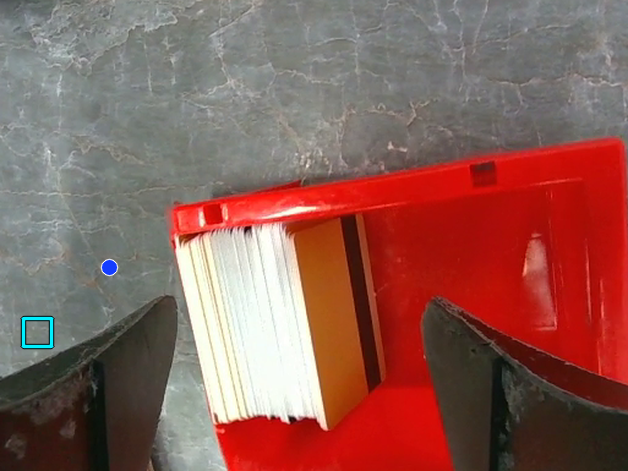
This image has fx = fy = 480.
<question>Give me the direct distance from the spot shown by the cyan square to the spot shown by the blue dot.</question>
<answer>86 millimeters</answer>
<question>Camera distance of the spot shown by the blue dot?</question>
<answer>289 millimeters</answer>
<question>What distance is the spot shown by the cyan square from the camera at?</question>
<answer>321 millimeters</answer>
